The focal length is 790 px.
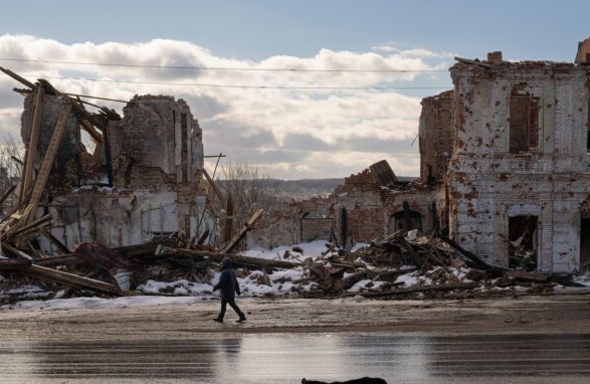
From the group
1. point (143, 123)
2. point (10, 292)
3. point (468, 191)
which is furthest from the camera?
point (143, 123)

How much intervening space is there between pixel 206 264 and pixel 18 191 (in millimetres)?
9856

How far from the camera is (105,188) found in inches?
1272

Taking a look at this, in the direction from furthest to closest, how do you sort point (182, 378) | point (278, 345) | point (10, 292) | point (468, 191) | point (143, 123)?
point (143, 123), point (468, 191), point (10, 292), point (278, 345), point (182, 378)

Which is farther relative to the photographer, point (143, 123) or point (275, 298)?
point (143, 123)

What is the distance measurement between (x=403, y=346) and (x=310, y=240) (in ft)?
71.7

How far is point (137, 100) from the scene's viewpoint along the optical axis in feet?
108

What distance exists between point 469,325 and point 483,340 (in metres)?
2.43

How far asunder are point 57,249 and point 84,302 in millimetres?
8735

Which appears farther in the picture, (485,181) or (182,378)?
(485,181)

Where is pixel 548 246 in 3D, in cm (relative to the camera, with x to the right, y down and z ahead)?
(893, 193, 2744)

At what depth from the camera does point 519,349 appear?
13.0 meters

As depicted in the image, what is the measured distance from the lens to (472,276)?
24.3 metres

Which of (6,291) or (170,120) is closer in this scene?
(6,291)

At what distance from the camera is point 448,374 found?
1089 cm

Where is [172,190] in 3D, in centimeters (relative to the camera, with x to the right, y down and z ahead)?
(-511, -6, 3309)

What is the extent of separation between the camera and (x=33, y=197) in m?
29.8

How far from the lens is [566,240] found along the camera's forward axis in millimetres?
27450

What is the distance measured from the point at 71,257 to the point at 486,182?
556 inches

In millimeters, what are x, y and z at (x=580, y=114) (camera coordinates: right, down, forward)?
(10102, -2758, 27522)

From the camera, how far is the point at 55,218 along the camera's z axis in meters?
31.8

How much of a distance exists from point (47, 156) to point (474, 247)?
54.1ft

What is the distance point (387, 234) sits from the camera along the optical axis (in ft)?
112
